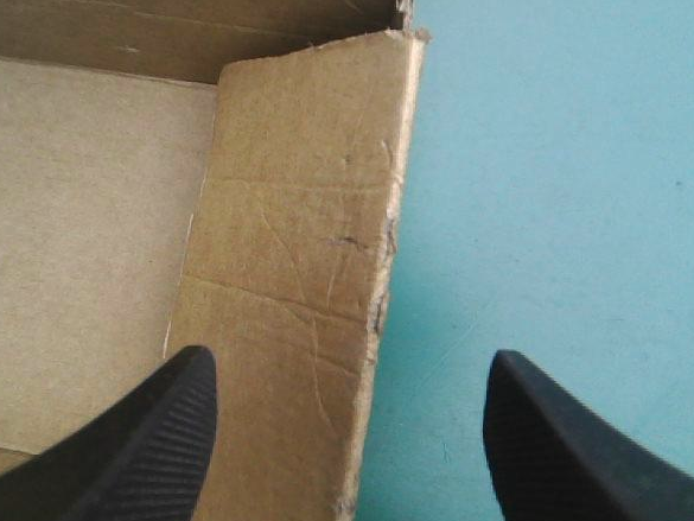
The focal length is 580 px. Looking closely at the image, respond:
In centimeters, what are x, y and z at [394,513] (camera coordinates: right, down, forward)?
(2.1, 11.2, 26.8)

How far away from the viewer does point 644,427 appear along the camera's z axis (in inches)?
10.39

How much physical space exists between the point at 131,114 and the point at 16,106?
54mm

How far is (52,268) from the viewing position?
273 mm

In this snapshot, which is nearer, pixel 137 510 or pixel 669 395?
pixel 137 510

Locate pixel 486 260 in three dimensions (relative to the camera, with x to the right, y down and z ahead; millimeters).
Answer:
(64, 0, 269)

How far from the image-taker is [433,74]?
0.273m

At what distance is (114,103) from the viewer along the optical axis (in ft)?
0.895

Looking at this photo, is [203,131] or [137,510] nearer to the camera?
[137,510]

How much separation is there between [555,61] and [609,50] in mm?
25

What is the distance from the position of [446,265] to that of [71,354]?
0.579ft

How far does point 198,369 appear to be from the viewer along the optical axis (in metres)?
0.108

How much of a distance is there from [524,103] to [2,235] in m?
0.250

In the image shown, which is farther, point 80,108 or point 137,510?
point 80,108

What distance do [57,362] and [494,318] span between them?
0.656 ft

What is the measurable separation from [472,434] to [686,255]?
12.5 centimetres

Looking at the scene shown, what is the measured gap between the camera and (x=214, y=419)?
0.121 meters

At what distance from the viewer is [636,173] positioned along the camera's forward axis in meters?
0.268

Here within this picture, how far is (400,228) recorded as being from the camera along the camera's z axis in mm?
272

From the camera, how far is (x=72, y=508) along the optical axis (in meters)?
0.066

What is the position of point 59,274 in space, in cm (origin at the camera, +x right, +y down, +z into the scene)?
(-13.2, 0.6, 27.2)
